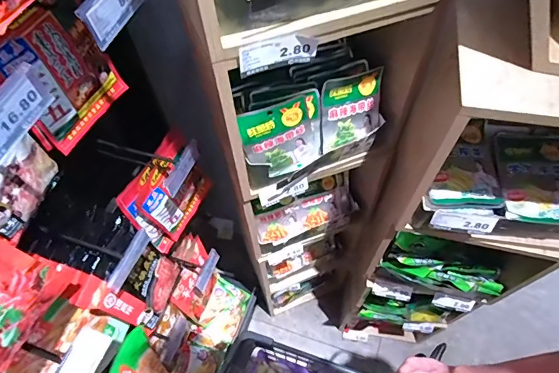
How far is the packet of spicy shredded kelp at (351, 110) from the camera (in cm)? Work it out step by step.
Edge pixels: (382, 68), (323, 154)
Actual size: about 16.8 cm
Apparent size = sqrt((382 - 323)^2 + (154 - 68)^2) = 104 px
Focal length: about 390 px
Depth = focal length * actual size / apparent size = 390 * 16.8 / 104 = 63.0 cm
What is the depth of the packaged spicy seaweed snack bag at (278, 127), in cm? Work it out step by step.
Edge pixels: (243, 149), (320, 119)
Actual size: about 12.8 cm
Apparent size = sqrt((320 - 243)^2 + (149 - 119)^2) = 83 px
Depth = focal length * actual size / apparent size = 390 * 12.8 / 83 = 60.1 cm
